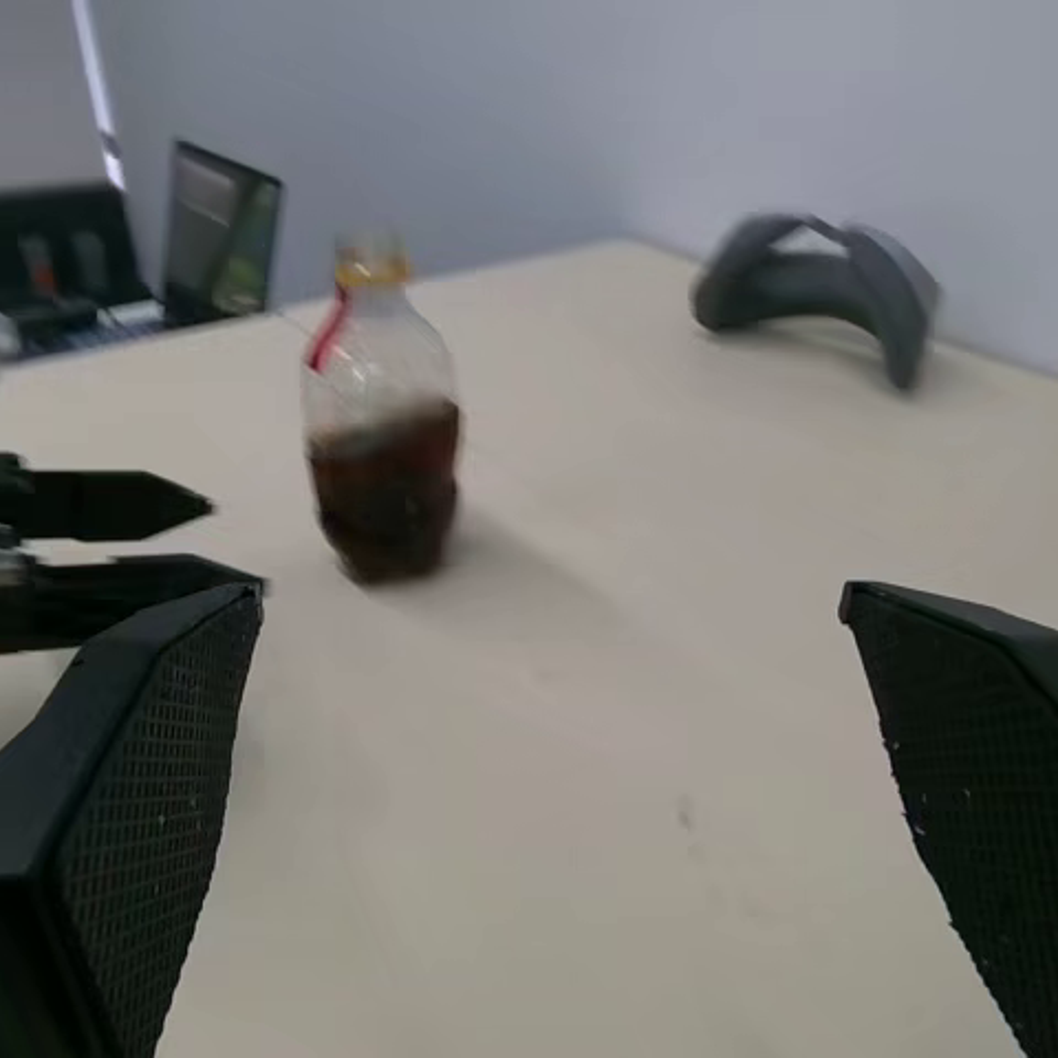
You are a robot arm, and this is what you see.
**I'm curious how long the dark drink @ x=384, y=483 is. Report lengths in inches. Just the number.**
6.3

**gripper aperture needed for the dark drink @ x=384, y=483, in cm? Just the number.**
7.2

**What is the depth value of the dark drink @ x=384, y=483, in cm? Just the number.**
39.8

